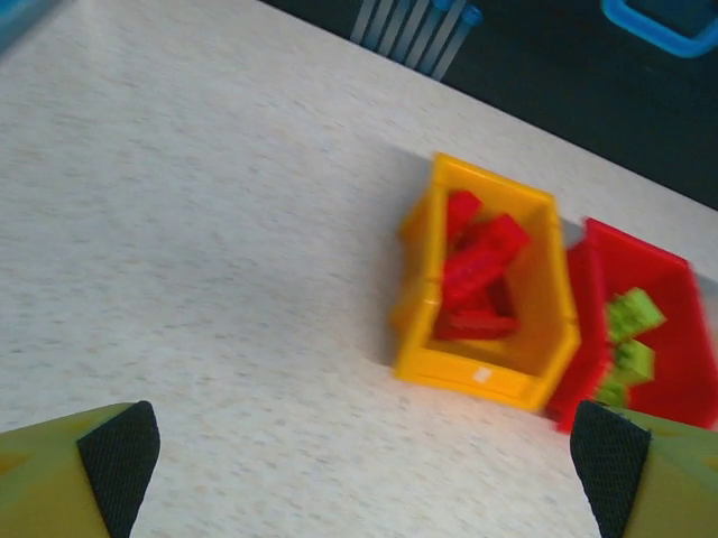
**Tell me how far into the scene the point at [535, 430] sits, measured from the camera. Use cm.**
It's about 35.5 centimetres away.

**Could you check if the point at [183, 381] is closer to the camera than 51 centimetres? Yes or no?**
yes

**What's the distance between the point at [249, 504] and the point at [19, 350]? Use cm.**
Looks like 17.0 centimetres.

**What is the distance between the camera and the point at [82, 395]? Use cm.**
26.5 centimetres.

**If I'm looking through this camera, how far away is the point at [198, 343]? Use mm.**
Depth: 302 millimetres.

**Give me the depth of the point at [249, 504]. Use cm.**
Close to 26.6 centimetres.

